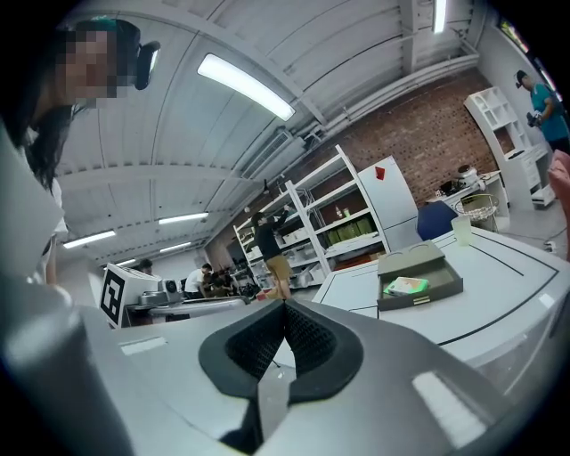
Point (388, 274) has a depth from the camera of 39 centimeters.
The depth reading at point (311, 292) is 238 centimeters.
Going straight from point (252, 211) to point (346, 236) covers 280 centimeters.
